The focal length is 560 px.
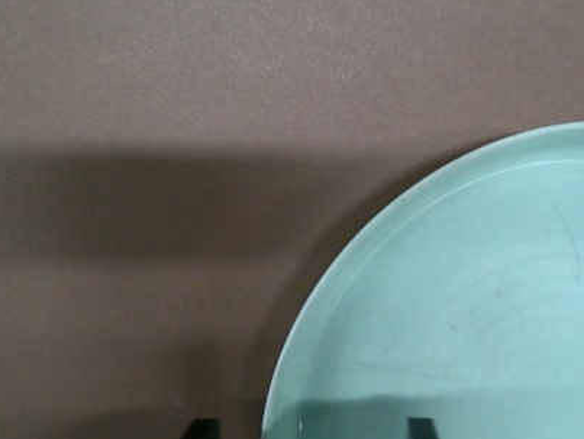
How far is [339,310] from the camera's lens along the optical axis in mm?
156

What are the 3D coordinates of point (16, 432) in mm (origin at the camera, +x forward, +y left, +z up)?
(159, 75, -58)

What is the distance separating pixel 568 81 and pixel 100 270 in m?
0.138

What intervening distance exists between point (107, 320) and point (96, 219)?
0.091 feet

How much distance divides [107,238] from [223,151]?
0.038 m

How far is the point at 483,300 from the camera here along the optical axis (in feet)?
0.525

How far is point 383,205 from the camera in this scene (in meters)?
0.156

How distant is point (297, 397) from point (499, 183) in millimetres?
83

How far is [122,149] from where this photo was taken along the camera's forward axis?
0.480 ft

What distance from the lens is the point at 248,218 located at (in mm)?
153

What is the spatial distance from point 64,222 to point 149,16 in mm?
56

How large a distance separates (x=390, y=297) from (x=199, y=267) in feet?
0.176

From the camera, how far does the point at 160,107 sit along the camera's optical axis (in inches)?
5.69

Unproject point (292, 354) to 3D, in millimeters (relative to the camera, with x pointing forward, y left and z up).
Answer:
(153, 0, -37)

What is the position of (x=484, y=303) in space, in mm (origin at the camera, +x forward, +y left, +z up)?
(160, -57, -25)

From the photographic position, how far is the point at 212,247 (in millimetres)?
154

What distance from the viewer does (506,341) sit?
0.536ft

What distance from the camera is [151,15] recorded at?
14.0 cm
